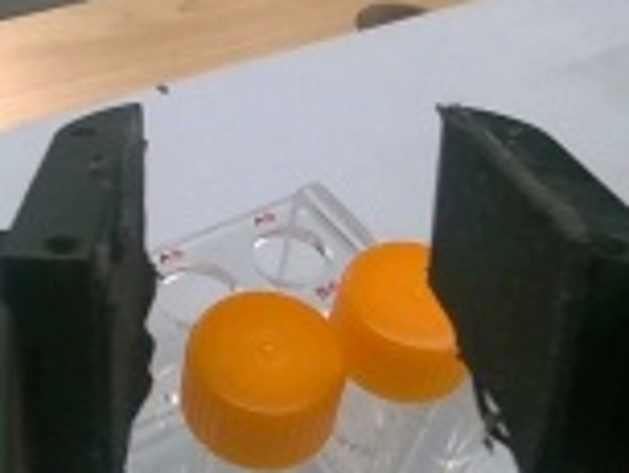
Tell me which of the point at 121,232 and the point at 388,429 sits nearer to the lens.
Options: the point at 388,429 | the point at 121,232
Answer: the point at 121,232
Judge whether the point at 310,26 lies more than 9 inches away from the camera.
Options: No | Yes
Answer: Yes
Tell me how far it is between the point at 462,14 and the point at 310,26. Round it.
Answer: 3 inches
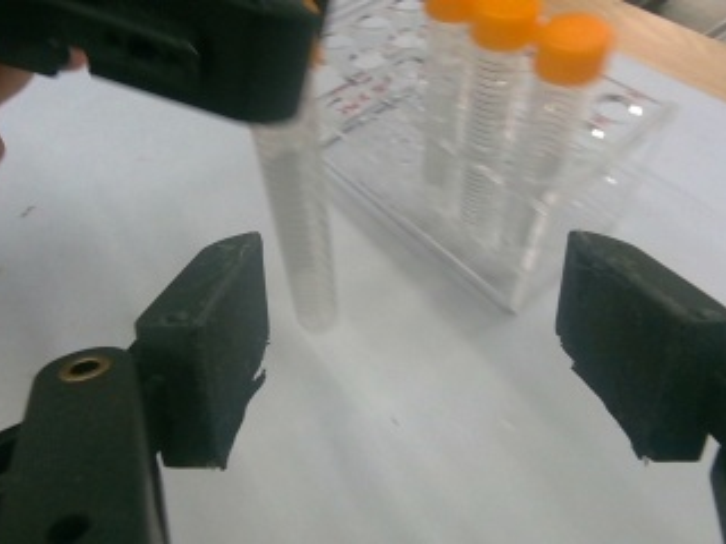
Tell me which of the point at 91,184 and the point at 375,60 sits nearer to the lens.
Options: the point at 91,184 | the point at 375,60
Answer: the point at 375,60
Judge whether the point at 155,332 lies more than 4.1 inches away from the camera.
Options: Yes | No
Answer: No
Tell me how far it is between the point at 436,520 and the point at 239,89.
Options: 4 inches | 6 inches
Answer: 6 inches
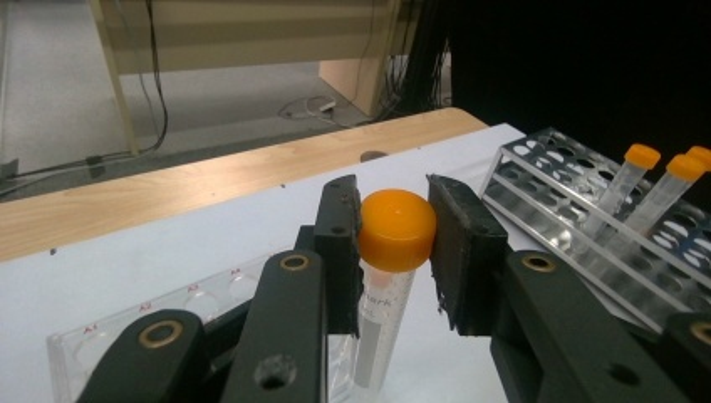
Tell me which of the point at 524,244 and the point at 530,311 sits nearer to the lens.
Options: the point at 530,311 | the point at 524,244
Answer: the point at 530,311
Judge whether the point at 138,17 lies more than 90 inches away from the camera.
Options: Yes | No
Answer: No
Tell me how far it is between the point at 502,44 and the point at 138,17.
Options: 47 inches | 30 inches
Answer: 47 inches
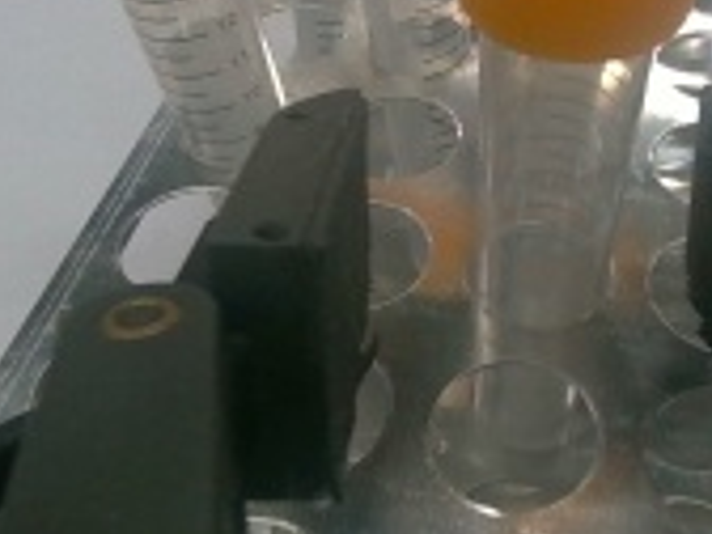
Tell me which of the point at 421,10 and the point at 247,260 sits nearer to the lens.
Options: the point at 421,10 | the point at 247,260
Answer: the point at 247,260
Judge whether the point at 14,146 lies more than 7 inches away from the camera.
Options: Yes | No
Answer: Yes
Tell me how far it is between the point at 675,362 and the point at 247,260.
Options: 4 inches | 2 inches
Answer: 2 inches
